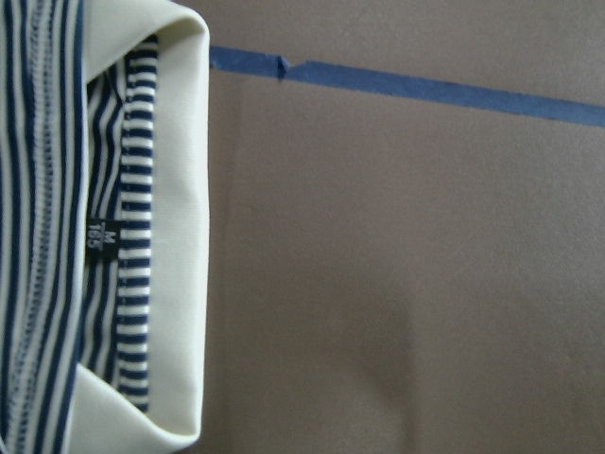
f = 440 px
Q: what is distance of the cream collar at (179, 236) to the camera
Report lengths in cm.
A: Around 16.4 centimeters.
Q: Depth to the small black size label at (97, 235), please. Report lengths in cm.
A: Around 15.8 centimeters.
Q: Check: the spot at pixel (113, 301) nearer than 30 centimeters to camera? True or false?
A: True.
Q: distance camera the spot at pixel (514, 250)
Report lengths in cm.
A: Around 19.7 centimeters.
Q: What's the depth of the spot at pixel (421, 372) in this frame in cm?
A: Around 18.5 centimeters.
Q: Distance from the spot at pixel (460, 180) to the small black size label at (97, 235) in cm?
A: Around 15.1 centimeters.
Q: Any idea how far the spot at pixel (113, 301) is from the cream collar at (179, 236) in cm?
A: Around 3.2 centimeters.
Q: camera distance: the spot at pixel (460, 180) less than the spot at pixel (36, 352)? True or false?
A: False.
